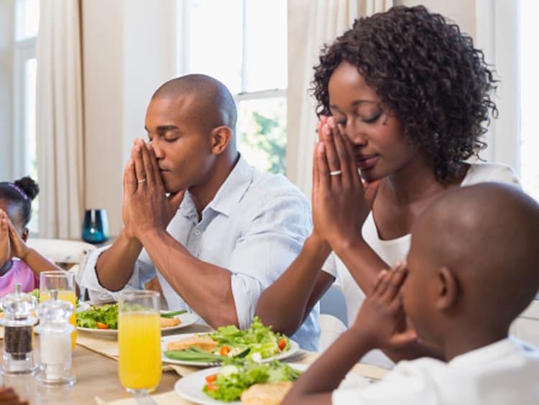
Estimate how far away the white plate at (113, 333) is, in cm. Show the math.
Edges: (79, 333), (197, 319)
Actual size ~ 29.1 cm
Size in the image = sqrt((197 - 79)**2 + (333 - 319)**2) = 119 px
Focal length ~ 710 px
Distance = focal length * actual size / size in the image = 710 * 29.1 / 119 = 173.6 cm
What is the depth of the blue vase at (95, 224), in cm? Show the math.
Edges: (96, 208), (96, 244)
Actual size ~ 20.4 cm
Size in the image = 244 - 208 = 36 px
Distance = focal length * actual size / size in the image = 710 * 20.4 / 36 = 402.3 cm
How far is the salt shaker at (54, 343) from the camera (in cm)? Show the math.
Edges: (57, 290), (55, 384)
Actual size ~ 18.0 cm
Size in the image = sqrt((57 - 55)**2 + (384 - 290)**2) = 94 px
Distance = focal length * actual size / size in the image = 710 * 18.0 / 94 = 136.0 cm
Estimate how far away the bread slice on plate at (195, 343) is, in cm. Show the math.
Edges: (167, 344), (217, 345)
Actual size ~ 10.4 cm
Size in the image = sqrt((217 - 167)**2 + (345 - 344)**2) = 50 px
Distance = focal length * actual size / size in the image = 710 * 10.4 / 50 = 147.7 cm
